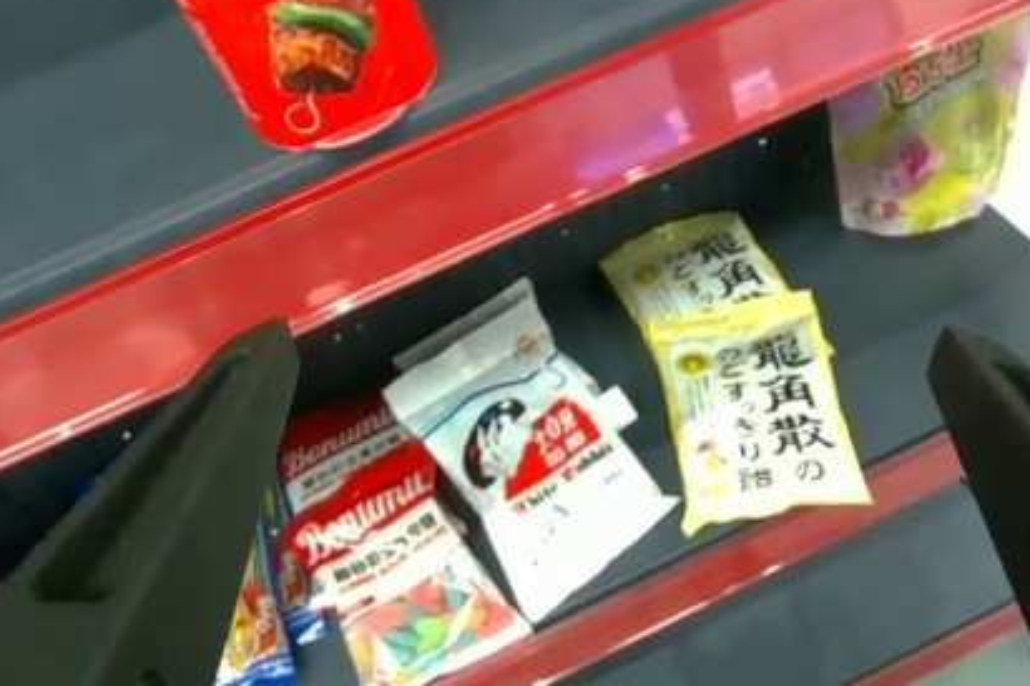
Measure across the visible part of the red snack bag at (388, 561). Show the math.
True span ≈ 16.3 cm
Edge pixels: (345, 484), (450, 673)
Span in the image = √((450 − 345)² + (673 − 484)²) = 216 px
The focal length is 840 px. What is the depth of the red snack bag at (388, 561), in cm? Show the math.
Depth = focal length × true span / span in the image = 840 × 16.3 / 216 = 63.4 cm
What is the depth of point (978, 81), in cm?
65.8
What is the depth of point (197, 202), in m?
0.256
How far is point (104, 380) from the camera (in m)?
0.260
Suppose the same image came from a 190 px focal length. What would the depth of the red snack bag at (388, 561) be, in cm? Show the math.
Depth = focal length × true span / span in the image = 190 × 16.3 / 216 = 14.3 cm
